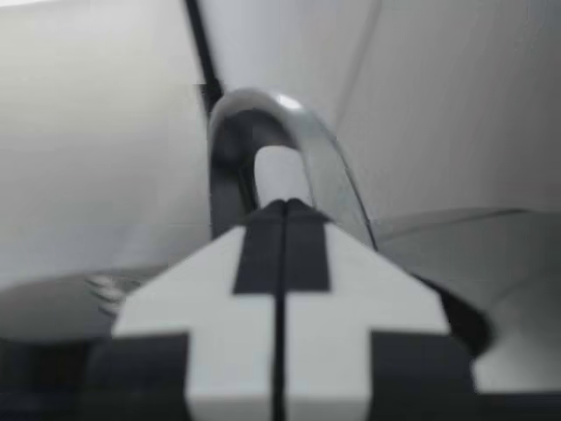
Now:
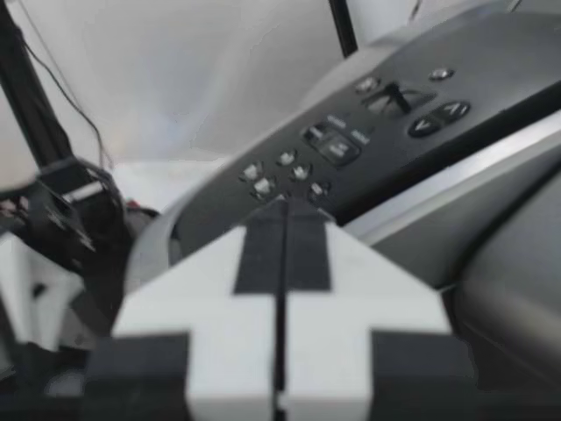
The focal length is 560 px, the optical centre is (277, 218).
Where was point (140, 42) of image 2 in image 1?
[37, 223]
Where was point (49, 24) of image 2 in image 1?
out of view
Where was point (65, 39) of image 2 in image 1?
out of view
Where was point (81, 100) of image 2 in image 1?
out of view
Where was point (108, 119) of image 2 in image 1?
out of view
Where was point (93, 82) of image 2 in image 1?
out of view
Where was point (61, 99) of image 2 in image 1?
out of view
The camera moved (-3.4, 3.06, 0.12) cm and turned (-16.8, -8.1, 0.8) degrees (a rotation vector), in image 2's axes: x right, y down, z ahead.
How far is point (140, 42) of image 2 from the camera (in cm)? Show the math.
Same point in image 1: (37, 223)
Lens distortion: small
With the camera's turn undone = (37, 223) rotated by (16.8, 8.1, -0.8) degrees = (118, 61)
Parallax in x = 118 − 140 = -22 px
Pixels from centre = 118 − 277 = -159 px
Depth = (focal length × move right − pixels from centre × move ahead) / parallax = (560 × (-3.4) − (-159) × 0.12) / (-22) = (-1904 − (-19.08)) / (-22) = -1884.92 / (-22) = 85.7 cm
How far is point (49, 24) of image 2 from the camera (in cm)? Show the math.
Same point in image 1: out of view, so can't triangulate
Depth ≈ 86.9 cm
